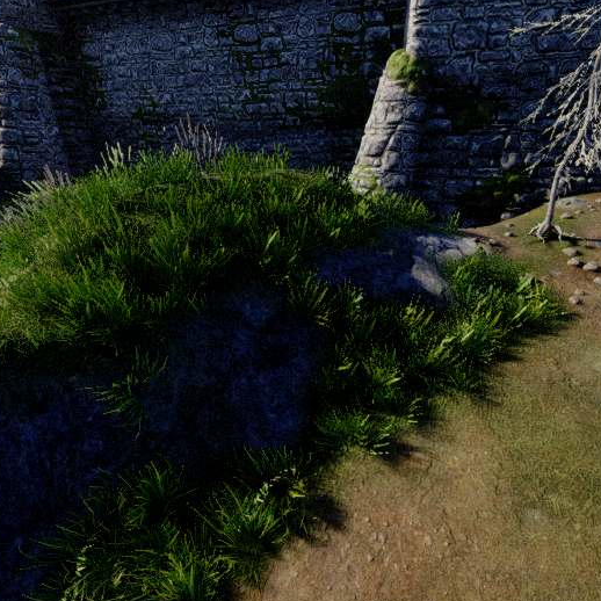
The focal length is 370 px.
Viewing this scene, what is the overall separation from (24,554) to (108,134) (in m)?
24.2

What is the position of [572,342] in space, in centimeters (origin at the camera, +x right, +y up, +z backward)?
(505, -78, -695)

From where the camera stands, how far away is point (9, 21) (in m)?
18.4

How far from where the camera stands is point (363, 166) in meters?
14.0

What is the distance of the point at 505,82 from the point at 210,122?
1443 centimetres

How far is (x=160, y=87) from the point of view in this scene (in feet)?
66.6

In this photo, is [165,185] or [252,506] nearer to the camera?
[252,506]

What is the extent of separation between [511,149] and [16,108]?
2290cm

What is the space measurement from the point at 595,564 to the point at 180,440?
5.11 m

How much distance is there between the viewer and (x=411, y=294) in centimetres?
768

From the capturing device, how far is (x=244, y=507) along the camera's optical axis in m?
4.84

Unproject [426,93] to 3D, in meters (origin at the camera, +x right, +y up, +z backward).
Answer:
(4.40, 7.27, -12.87)

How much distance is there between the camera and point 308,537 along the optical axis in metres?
4.54

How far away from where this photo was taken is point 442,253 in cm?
888

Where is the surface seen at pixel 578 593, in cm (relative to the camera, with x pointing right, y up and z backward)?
(288, -303, -394)

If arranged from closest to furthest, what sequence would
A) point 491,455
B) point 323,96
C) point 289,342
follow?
point 491,455, point 289,342, point 323,96

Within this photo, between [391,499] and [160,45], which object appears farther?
[160,45]

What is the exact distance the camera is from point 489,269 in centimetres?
834

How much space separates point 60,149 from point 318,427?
73.7 feet

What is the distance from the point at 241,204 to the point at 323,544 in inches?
224

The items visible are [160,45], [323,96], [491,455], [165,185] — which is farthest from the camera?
[160,45]

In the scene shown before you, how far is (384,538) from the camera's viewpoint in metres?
4.52

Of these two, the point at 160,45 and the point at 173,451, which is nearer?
the point at 173,451
